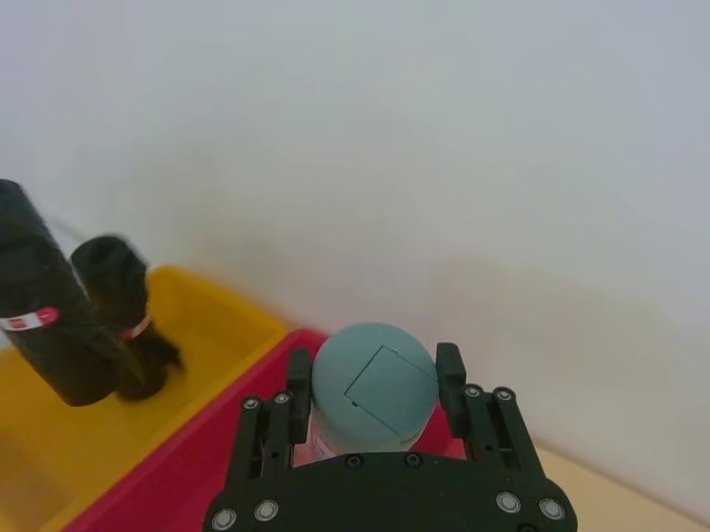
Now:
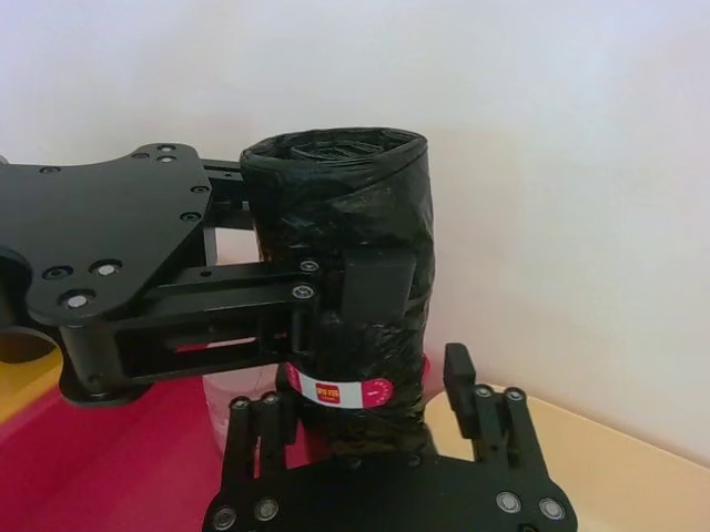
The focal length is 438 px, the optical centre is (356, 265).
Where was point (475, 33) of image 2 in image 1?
[518, 176]
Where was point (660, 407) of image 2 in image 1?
[680, 479]
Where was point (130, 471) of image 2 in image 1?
hidden
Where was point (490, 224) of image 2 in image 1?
[529, 316]
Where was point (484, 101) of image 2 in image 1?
[524, 224]
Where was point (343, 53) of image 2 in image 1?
[409, 177]
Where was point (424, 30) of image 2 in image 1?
[476, 168]
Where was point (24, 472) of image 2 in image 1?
[155, 498]
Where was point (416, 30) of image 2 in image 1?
[470, 168]
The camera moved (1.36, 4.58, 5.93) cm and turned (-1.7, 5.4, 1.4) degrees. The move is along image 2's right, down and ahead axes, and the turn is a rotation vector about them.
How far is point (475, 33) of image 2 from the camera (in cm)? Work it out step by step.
Match in image 1: (518, 176)
Lens distortion: small
Without the rotation = (518, 176) rotated by (1.7, -5.4, -1.4) degrees = (471, 162)
Disparity in y = 162 - 33 = 129 px
Pixels from centre = 162 - 265 = -103 px
Depth = (focal length * move down - pixels from centre * move ahead) / disparity = (438 * 4.58 - (-103) * 5.93) / 129 = (2006.04 - (-610.79)) / 129 = 2616.83 / 129 = 20.3 cm
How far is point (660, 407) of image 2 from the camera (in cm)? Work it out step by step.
Match in image 1: (680, 479)
Lens distortion: small
Without the rotation = (680, 479) rotated by (1.7, -5.4, -1.4) degrees = (621, 444)
Disparity in x = 621 - 660 = -39 px
Pixels from centre = 621 - 356 = 265 px
Depth = (focal length * move right - pixels from centre * move ahead) / disparity = (438 * 1.36 - 265 * 5.93) / (-39) = (595.68 - 1571.45) / (-39) = -975.77 / (-39) = 25.0 cm
